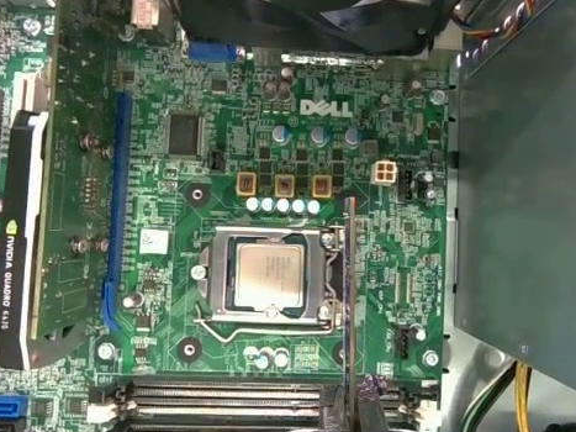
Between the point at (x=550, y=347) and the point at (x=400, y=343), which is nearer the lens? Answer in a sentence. Comparing how far the point at (x=400, y=343) and the point at (x=550, y=347) are from the camera, the nearer is the point at (x=550, y=347).
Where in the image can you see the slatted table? I'd need a view that shows the slatted table, and this one doesn't.
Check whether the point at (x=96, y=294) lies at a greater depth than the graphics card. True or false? true
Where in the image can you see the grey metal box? (x=567, y=157)
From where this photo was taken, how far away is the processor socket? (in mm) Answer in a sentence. Along the camera's viewing axis, the processor socket is 237 millimeters out.
